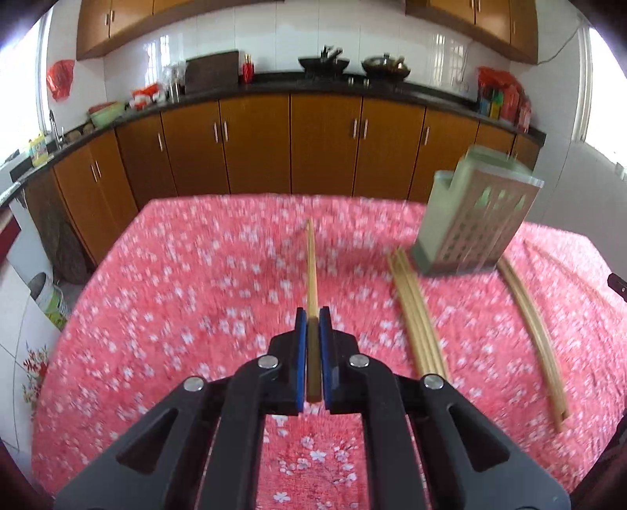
Q: Which is nearer to the camera, would you say: point (235, 130) or point (437, 193)?
A: Point (437, 193).
Q: depth from camera for point (401, 197)
A: 1.497 meters.
Q: Work out how far point (281, 277) is from the camera's viewpoint.
A: 0.255 meters.
Q: Say the depth of point (216, 285).
A: 0.242 meters.
